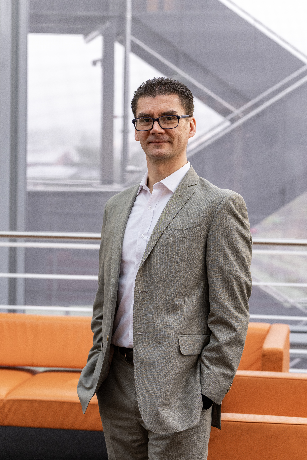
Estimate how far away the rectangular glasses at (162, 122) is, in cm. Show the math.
Endpoints: (132, 121), (191, 116)
True span ~ 16.6 cm
Apparent span = sqrt((191 - 132)**2 + (121 - 116)**2) = 59 px
Focal length ~ 1090 px
Distance from the camera = focal length * true span / apparent span = 1090 * 16.6 / 59 = 306.7 cm
